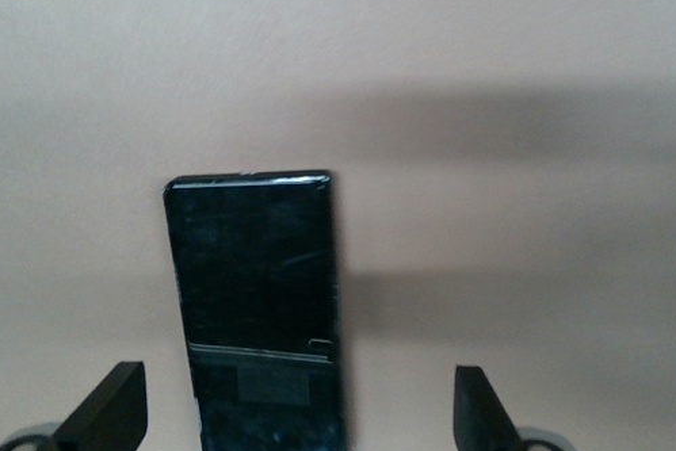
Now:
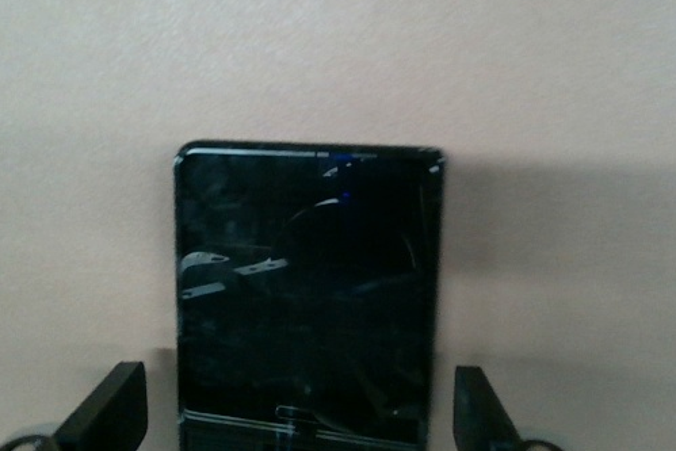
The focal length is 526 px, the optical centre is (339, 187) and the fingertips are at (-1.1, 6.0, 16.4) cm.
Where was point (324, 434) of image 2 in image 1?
[292, 356]
